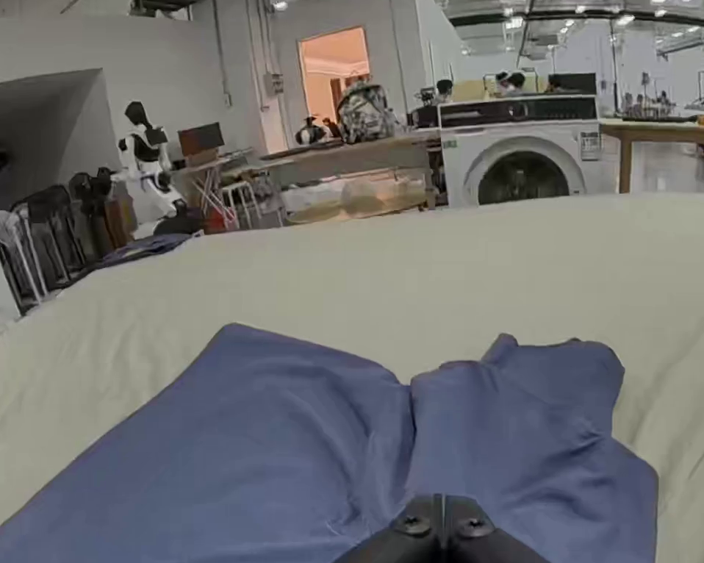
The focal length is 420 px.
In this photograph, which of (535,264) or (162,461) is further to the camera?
(535,264)

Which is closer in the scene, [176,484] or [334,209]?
[176,484]

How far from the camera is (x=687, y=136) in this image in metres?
1.158

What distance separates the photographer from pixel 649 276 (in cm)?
50.3

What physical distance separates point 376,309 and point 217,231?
426.6cm

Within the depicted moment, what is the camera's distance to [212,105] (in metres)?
6.062

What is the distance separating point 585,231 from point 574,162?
79.7 centimetres

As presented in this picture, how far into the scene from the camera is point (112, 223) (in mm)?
4627

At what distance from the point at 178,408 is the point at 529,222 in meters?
0.752

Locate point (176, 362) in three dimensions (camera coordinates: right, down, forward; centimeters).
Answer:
(-25.7, 11.0, 57.0)

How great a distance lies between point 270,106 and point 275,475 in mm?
6744

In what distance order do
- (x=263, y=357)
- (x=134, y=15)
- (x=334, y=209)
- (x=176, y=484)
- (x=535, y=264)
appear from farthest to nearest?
1. (x=134, y=15)
2. (x=334, y=209)
3. (x=535, y=264)
4. (x=263, y=357)
5. (x=176, y=484)

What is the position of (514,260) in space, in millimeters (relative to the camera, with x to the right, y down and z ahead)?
(267, -38, 657)

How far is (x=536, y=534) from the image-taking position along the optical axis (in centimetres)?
20.7

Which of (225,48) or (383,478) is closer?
(383,478)

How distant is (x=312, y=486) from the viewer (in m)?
0.315

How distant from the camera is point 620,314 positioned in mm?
432

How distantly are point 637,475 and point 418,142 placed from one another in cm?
154.6

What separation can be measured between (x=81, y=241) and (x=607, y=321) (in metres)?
5.643

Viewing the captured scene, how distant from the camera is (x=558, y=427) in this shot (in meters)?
0.273

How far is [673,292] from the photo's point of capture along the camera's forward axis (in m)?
0.444

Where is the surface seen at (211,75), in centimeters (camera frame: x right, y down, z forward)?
(-233.5, -322.5, 599.5)

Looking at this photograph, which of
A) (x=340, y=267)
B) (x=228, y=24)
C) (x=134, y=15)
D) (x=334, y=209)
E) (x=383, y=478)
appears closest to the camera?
(x=383, y=478)
